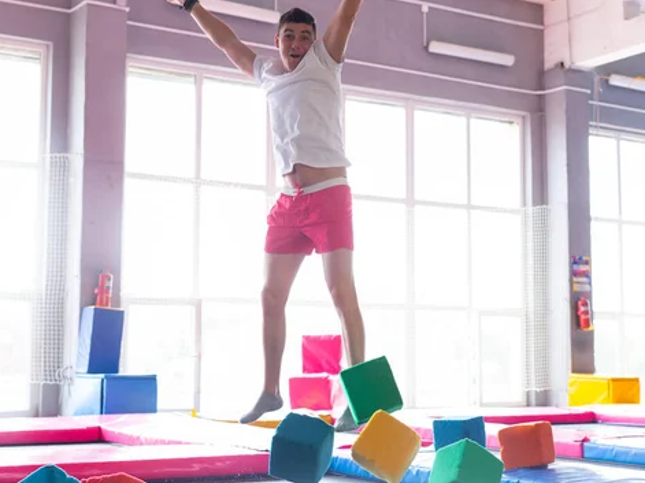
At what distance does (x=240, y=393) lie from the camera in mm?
10025

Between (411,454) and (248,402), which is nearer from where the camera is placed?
(411,454)

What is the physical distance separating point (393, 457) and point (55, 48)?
7237 millimetres

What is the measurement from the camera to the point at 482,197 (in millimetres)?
11965

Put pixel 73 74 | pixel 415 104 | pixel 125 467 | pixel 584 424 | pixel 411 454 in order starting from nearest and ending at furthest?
pixel 411 454 < pixel 125 467 < pixel 584 424 < pixel 73 74 < pixel 415 104

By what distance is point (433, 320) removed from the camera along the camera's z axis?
11402 mm

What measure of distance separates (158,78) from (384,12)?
2.84 m

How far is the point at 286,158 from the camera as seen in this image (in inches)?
125

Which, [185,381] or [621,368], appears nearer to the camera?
[185,381]

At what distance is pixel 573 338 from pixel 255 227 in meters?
4.09

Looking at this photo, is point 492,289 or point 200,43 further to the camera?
point 492,289

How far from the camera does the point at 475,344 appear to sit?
11.6 m

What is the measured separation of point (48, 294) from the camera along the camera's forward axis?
8.80 m

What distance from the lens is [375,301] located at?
10.9 metres

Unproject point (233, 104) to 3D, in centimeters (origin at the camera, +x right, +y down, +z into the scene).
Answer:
(-95, -146, 1029)

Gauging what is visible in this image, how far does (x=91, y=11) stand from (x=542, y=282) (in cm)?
623

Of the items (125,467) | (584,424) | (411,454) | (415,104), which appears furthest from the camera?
(415,104)

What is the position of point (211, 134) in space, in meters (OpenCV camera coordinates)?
(-1.16, -1.12, 10.11)

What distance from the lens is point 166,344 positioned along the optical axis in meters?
9.60

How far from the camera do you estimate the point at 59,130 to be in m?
9.07

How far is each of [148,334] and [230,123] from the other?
95.1 inches

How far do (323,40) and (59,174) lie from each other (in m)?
6.28

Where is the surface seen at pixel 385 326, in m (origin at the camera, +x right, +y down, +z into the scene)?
(0.72, 0.97, 11.00)
